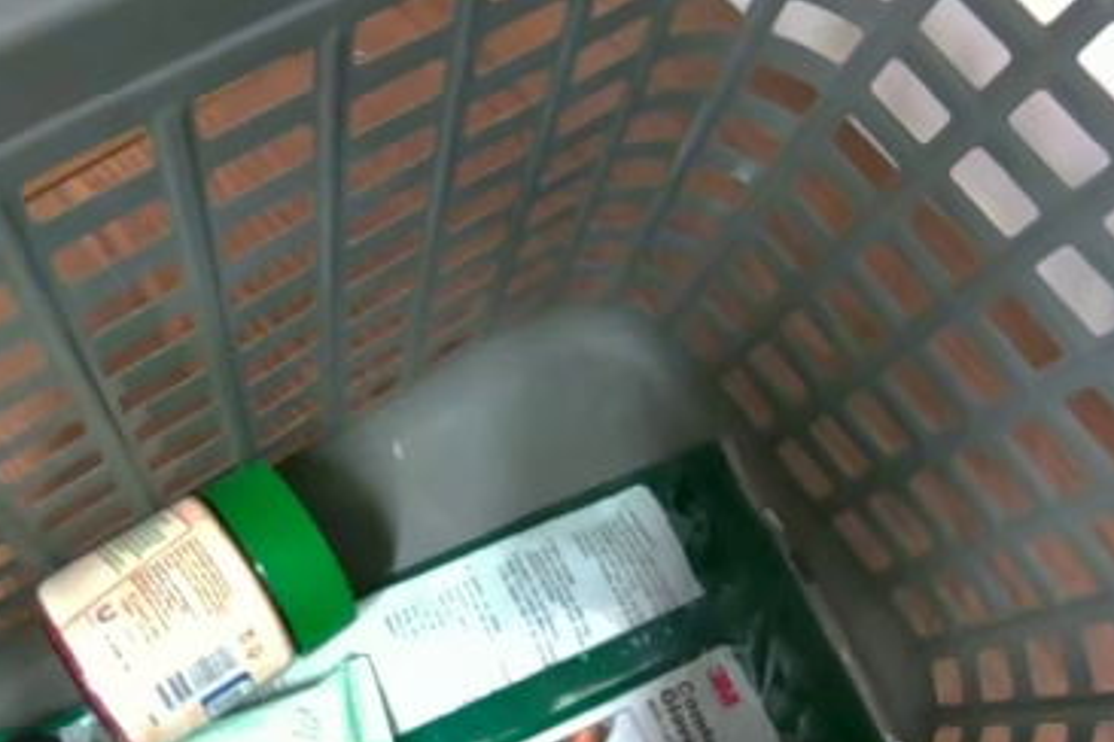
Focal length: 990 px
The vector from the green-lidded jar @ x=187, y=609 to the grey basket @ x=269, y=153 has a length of 145 mm.
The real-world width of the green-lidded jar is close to 84 mm.
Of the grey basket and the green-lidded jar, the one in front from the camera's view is the grey basket.
